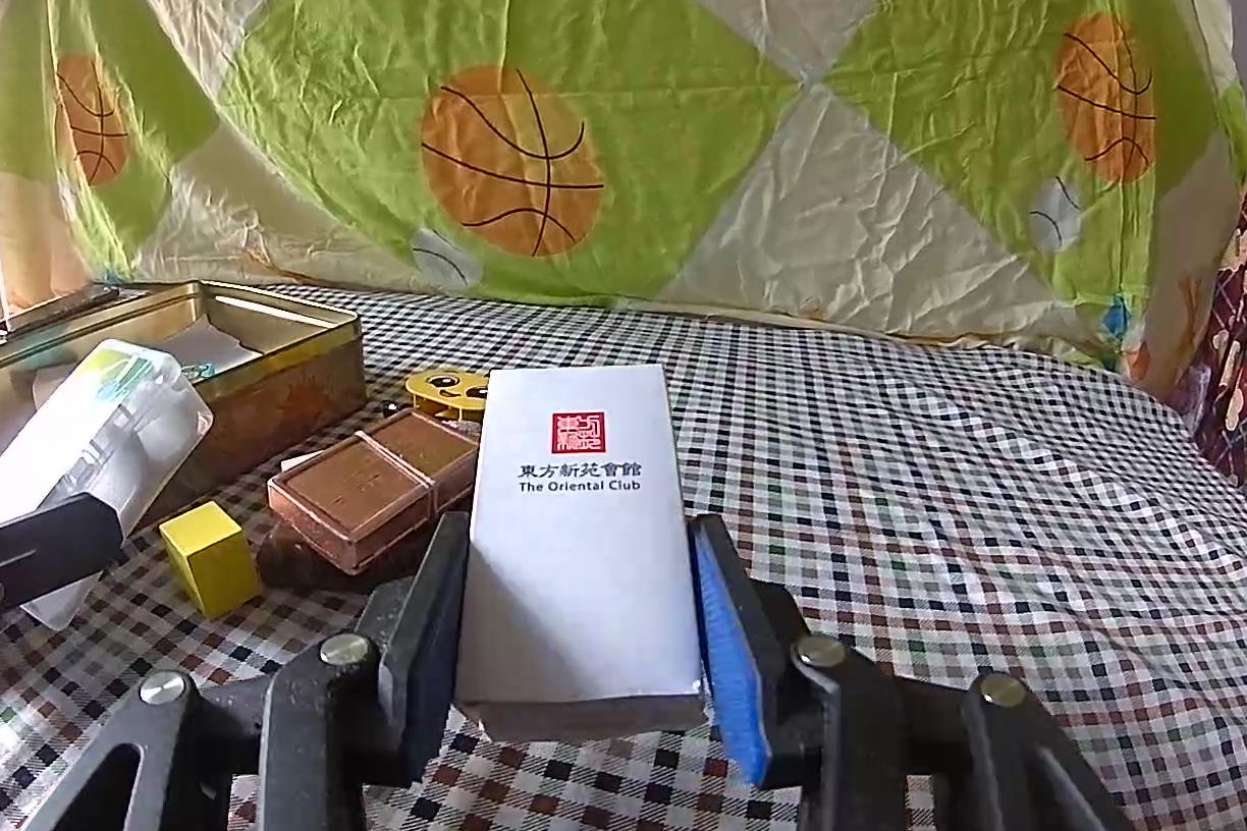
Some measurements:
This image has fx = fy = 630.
Of the copper-coloured case and the white box, the one with the larger depth is the copper-coloured case.
From the camera's viewpoint, the closer of the checked tablecloth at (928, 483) and the yellow cube is the yellow cube.
The span of the white box from edge to edge is 39 millimetres.
The distance of the checked tablecloth from the white box at (582, 534) is about 258 millimetres.
